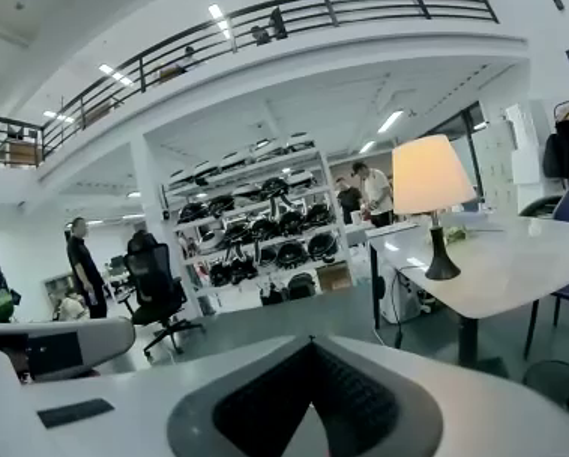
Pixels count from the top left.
Input: I'd like the distance from the camera to the spot at pixel (209, 110). In centimetres, please. Number only.
Output: 241
Input: how far past the lit lamp located at (433, 176) is the spot at pixel (248, 262), depth-wise
In centimetres, please. Number only.
Output: 227
Input: The spot at pixel (207, 110) or the spot at pixel (204, 284): which one is nearer the camera?
Output: spot at pixel (207, 110)
Input: Compare the depth of the spot at pixel (311, 92) and the spot at pixel (367, 275). Which is farther?
Output: spot at pixel (311, 92)
Input: What distance is the spot at pixel (146, 93) from the camera at (centimetres)? Number only.
Output: 229
Input: For the log: distance between the lit lamp located at (433, 176) and the spot at pixel (204, 284) (centimetres)? Number only.
Output: 295
